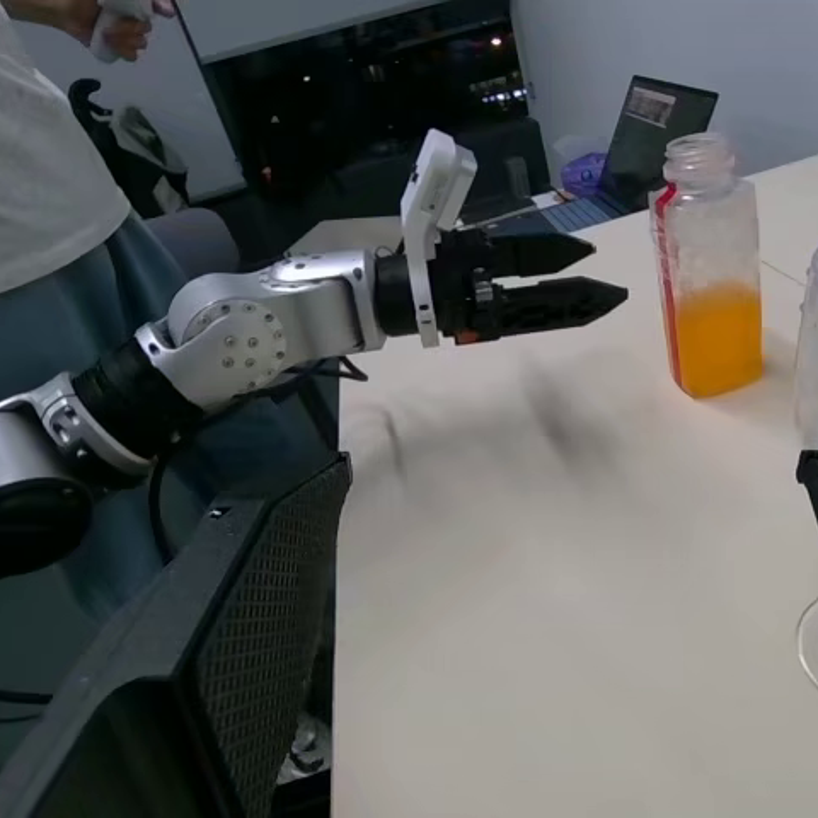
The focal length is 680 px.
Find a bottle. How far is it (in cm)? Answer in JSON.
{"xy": [708, 212], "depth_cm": 36.9}
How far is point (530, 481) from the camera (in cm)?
39.8
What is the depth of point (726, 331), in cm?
41.0
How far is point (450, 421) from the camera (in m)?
0.471
